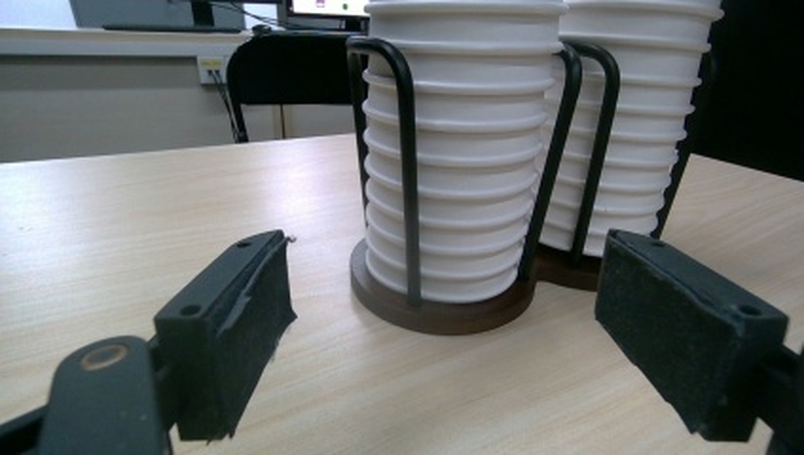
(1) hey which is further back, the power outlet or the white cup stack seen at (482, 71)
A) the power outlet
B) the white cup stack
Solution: A
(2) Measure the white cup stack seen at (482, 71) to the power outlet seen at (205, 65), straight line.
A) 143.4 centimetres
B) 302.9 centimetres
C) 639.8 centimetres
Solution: A
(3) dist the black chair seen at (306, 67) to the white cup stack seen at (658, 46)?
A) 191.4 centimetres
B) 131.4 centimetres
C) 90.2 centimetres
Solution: C
